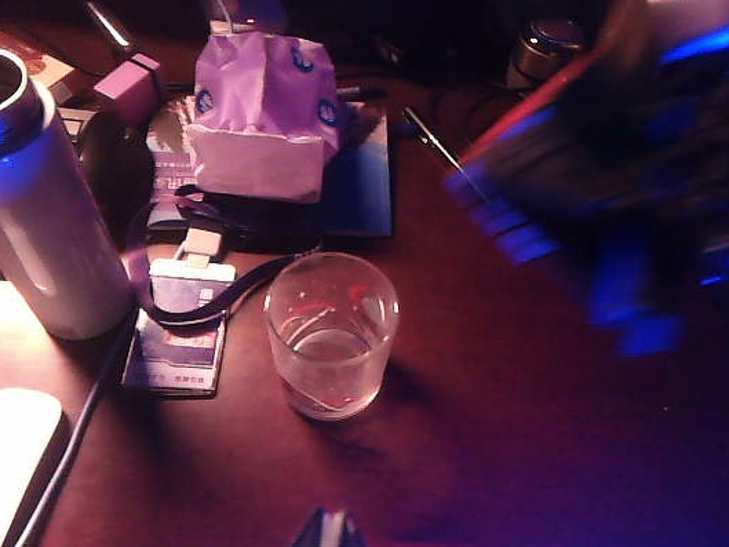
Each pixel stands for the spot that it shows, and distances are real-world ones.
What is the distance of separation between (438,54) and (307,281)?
1.144ft

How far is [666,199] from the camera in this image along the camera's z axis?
229 mm

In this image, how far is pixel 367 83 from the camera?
2.044 feet

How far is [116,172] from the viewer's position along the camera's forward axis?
1.602ft

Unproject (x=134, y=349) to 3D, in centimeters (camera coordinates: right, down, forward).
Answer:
(-15.9, 5.3, 44.3)

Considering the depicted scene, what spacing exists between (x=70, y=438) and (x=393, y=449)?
206 millimetres

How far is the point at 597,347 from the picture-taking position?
47.0cm

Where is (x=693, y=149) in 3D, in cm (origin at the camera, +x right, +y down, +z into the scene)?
(11.7, -4.4, 21.8)

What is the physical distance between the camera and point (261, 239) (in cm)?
50.2

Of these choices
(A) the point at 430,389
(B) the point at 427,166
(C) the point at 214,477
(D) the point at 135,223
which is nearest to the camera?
(C) the point at 214,477

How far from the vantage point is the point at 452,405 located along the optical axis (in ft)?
1.434

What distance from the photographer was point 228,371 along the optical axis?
1.455 ft

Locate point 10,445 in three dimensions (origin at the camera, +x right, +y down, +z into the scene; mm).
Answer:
(-215, 105, 393)

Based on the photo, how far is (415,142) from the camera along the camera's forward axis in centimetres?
58.2

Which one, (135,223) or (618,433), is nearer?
(618,433)

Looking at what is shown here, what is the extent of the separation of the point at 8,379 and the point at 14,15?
0.406m

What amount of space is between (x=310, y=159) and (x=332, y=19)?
0.868 ft

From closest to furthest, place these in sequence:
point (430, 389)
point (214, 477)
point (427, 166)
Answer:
point (214, 477), point (430, 389), point (427, 166)

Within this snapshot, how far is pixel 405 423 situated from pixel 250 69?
289 millimetres

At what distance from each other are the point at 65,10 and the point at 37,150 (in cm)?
41.9

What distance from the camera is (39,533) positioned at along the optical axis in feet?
1.240

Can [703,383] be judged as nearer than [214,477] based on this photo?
No

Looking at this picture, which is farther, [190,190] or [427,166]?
[427,166]
